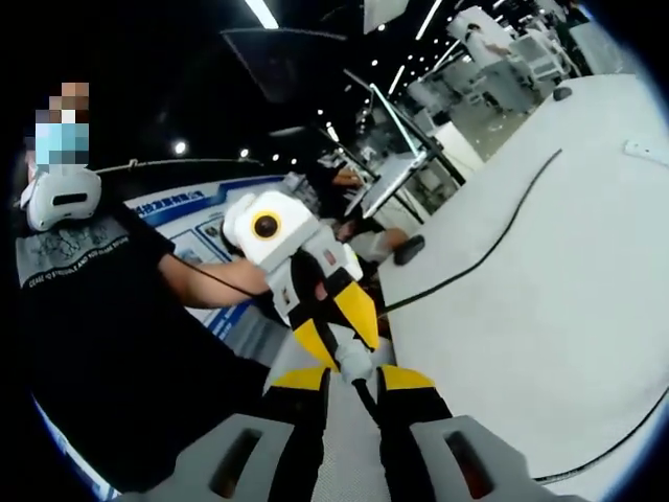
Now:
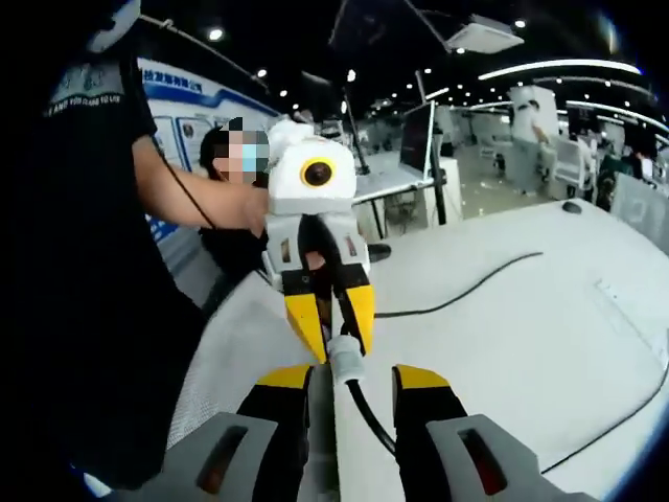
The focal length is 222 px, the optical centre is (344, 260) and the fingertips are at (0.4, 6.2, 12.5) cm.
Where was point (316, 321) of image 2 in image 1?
[318, 339]
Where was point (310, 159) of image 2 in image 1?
[253, 219]
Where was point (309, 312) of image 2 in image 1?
[311, 334]
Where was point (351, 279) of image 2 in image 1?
[336, 286]
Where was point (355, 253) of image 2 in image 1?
[335, 260]
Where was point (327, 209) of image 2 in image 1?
[300, 241]
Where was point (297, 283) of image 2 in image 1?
[297, 317]
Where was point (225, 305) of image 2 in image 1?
[280, 356]
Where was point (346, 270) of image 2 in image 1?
[330, 281]
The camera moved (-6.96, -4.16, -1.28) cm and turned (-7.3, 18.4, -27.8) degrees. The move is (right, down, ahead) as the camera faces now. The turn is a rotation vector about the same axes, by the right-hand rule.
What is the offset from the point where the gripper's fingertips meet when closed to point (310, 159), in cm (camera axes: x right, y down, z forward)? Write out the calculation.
In image 1: (253, 219)
Lens distortion: small
Corrected for the turn = (253, 219) rotated by (7.3, -18.4, 27.8) degrees = (197, 111)
Parallax in x = 197 - 310 = -113 px
Pixels from centre = 197 - 344 = -147 px
Depth = (focal length * move right - pixels from centre * move ahead) / parallax = (222 * (-6.96) - (-147) * (-1.28)) / (-113) = (-1545.12 - 188.16) / (-113) = -1733.28 / (-113) = 15.3 cm
Right of the camera: about -2.6 cm
Down from the camera: about -7.6 cm
Offset = (right, down, depth) - fingertips = (-2.6, -7.6, 15.3) - (0.4, 6.2, 12.5) = (-3.0, -13.8, 2.8) cm
Between the fingers? no
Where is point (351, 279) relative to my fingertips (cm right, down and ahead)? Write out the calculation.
In image 1: (336, 286)
Lens distortion: small
Corrected for the turn = (336, 286) rotated by (7.3, -18.4, 27.8) degrees = (259, 234)
Parallax in x = 259 - 351 = -92 px
Pixels from centre = 259 - 344 = -85 px
Depth = (focal length * move right - pixels from centre * move ahead) / parallax = (222 * (-6.96) - (-85) * (-1.28)) / (-92) = (-1545.12 - 108.8) / (-92) = -1653.92 / (-92) = 18.0 cm
Right of the camera = (x - centre x) * depth / focal length = (351 - 344) * 18.0 / 222 = 0.6 cm
Down from the camera = (y - centre y) * depth / focal length = (279 - 260) * 18.0 / 222 = 1.5 cm
Offset = (right, down, depth) - fingertips = (0.6, 1.5, 18.0) - (0.4, 6.2, 12.5) = (0.2, -4.7, 5.5) cm
Between the fingers? no
